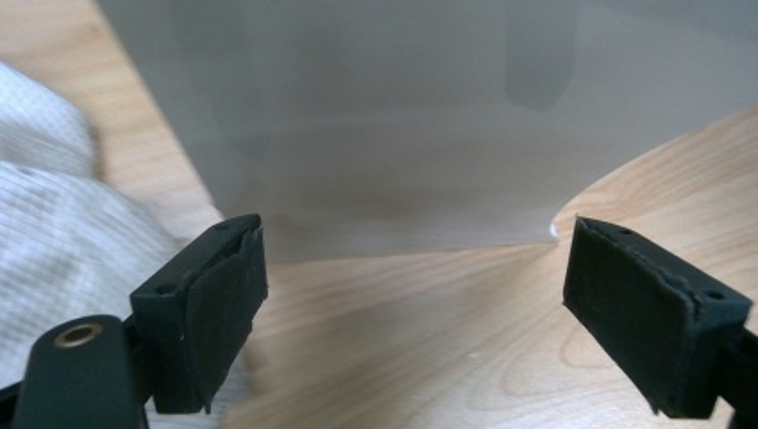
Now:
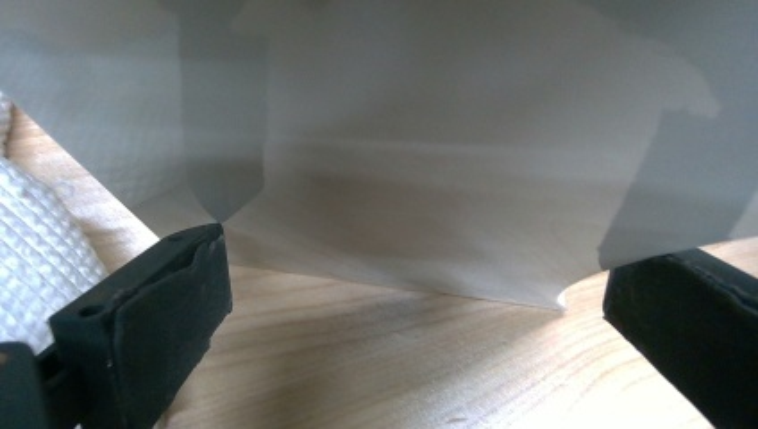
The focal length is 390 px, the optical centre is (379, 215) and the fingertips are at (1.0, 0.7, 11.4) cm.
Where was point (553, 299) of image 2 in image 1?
[546, 231]
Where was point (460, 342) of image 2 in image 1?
[471, 293]
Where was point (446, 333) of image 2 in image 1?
[460, 287]
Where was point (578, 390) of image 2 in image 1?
[571, 327]
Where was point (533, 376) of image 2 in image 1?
[534, 317]
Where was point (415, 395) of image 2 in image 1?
[440, 342]
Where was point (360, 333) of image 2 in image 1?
[390, 296]
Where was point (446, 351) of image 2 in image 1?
[460, 302]
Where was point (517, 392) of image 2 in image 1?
[522, 331]
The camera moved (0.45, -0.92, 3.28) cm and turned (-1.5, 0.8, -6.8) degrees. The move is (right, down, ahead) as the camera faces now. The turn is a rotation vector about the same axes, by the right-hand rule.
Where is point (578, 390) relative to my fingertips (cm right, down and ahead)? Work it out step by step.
In image 1: (571, 327)
Lens distortion: small
With the camera's turn undone = (571, 327) rotated by (1.5, -0.8, 6.8) degrees = (549, 337)
Disparity in y = 337 - 390 = -53 px
Pixels from centre = 337 - 215 = 122 px
Depth = (focal length * move down - pixels from centre * move ahead) / disparity = (390 * (-0.92) - 122 * 3.28) / (-53) = (-358.8 - 400.16) / (-53) = -758.96 / (-53) = 14.3 cm
Right of the camera = (x - centre x) * depth / focal length = (578 - 379) * 14.3 / 390 = 7.3 cm
Down from the camera = (y - centre y) * depth / focal length = (390 - 215) * 14.3 / 390 = 6.4 cm
From the fingertips = (right, down, depth) - fingertips = (7.3, 6.4, 14.3) - (1.0, 0.7, 11.4) = (6.3, 5.7, 2.9) cm
Between the fingers? no
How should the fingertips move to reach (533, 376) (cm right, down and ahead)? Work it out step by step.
In image 1: (534, 317)
Lens distortion: small
With the camera's turn undone = (534, 317) rotated by (1.5, -0.8, 6.8) degrees = (514, 323)
Disparity in y = 323 - 376 = -53 px
Pixels from centre = 323 - 215 = 108 px
Depth = (focal length * move down - pixels from centre * move ahead) / disparity = (390 * (-0.92) - 108 * 3.28) / (-53) = (-358.8 - 354.24) / (-53) = -713.04 / (-53) = 13.5 cm
Right of the camera = (x - centre x) * depth / focal length = (533 - 379) * 13.5 / 390 = 5.3 cm
Down from the camera = (y - centre y) * depth / focal length = (376 - 215) * 13.5 / 390 = 5.6 cm
From the fingertips = (right, down, depth) - fingertips = (5.3, 5.6, 13.5) - (1.0, 0.7, 11.4) = (4.3, 4.9, 2.1) cm
Between the fingers? no
